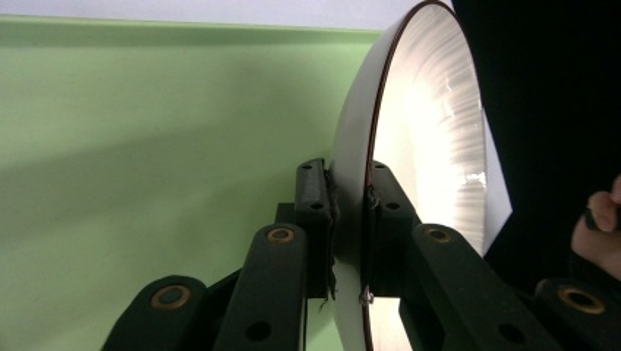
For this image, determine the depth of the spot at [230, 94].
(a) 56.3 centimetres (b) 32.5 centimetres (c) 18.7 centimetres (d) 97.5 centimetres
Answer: (c)
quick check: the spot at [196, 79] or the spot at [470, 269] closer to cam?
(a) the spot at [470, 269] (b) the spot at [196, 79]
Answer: (a)
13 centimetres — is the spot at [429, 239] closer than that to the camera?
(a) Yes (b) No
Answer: (a)
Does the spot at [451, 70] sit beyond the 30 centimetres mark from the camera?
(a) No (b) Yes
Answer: (a)
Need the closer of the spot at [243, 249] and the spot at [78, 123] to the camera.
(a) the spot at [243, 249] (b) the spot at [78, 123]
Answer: (b)
